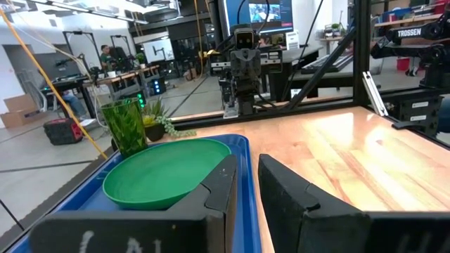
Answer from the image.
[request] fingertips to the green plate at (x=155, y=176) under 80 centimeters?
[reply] yes
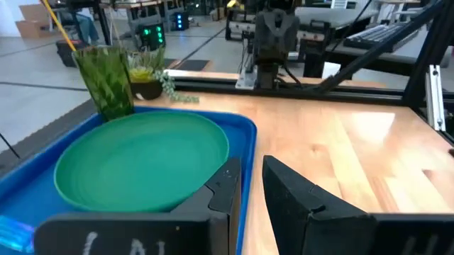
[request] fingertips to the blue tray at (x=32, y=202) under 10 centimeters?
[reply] no
